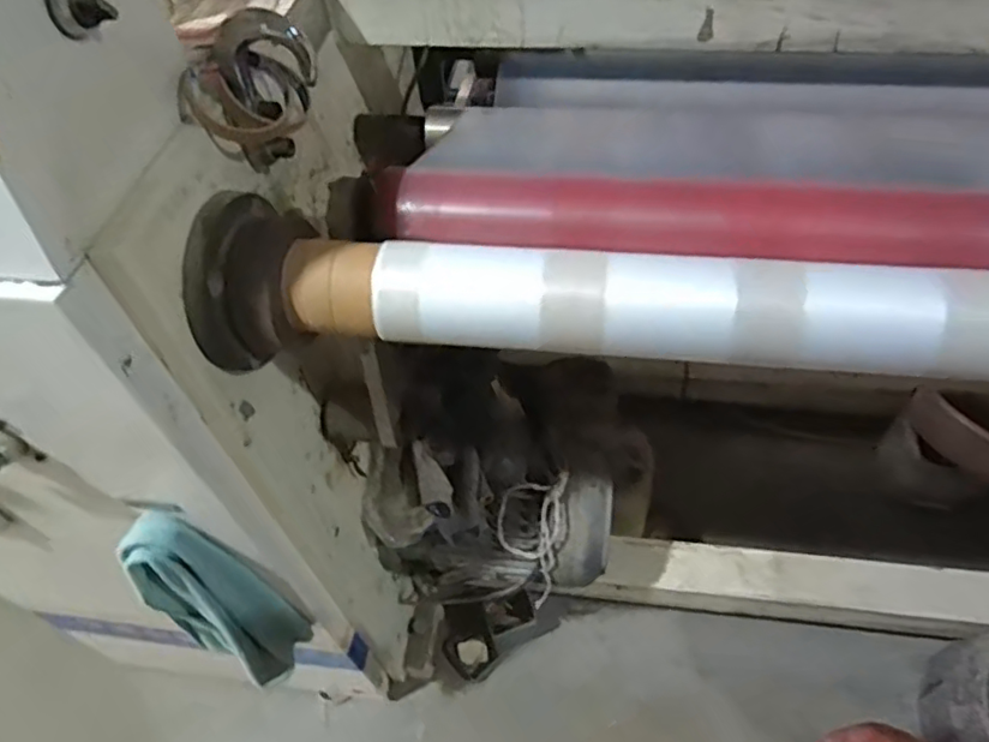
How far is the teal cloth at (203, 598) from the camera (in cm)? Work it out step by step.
Endpoints: (123, 535), (295, 664)
Physical span ~ 26.1 cm
Span in the image = sqrt((295 - 123)**2 + (664 - 535)**2) = 215 px
Focal length ~ 690 px
Distance = focal length * physical span / span in the image = 690 * 26.1 / 215 = 83.8 cm
